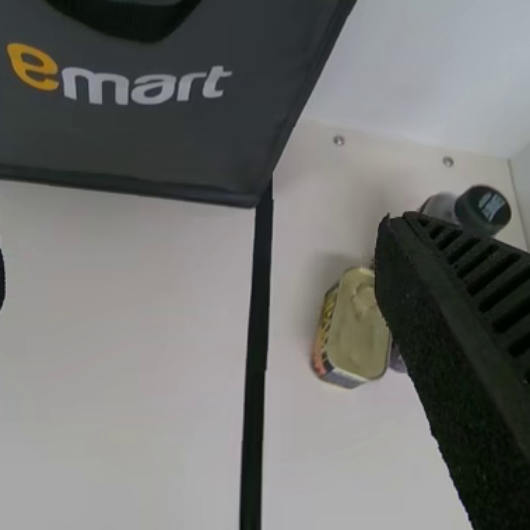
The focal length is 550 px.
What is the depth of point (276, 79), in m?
0.395
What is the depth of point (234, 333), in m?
0.505
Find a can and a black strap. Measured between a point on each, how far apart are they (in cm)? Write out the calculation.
Can: at (350, 354), depth ≈ 47.0 cm
Black strap: at (130, 20), depth ≈ 31.2 cm
Difference in the image plane ≈ 28.5 cm
Depth difference = 47.0 − 31.2 = 15.8 cm
Total distance = √(difference in the image plane² + depth difference²) = √(28.5² + 15.8²) = 32.6 cm
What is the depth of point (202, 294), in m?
0.517
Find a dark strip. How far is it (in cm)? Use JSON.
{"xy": [260, 292], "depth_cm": 53.0}
